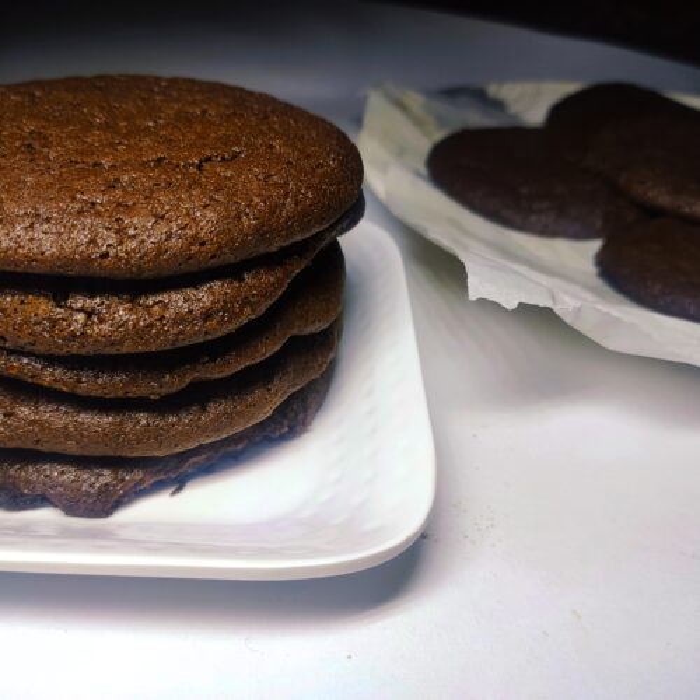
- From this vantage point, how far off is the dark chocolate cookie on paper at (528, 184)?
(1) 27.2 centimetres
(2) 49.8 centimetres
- (2) 49.8 centimetres
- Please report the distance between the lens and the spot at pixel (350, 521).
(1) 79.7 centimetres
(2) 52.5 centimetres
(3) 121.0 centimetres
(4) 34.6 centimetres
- (4) 34.6 centimetres
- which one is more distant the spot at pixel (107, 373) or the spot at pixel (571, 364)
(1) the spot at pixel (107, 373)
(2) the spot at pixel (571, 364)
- (2) the spot at pixel (571, 364)
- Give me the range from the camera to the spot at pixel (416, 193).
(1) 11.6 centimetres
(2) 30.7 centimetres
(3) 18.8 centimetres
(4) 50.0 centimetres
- (4) 50.0 centimetres
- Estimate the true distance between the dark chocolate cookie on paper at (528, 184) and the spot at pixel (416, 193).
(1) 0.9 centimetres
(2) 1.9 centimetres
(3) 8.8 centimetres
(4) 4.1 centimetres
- (4) 4.1 centimetres
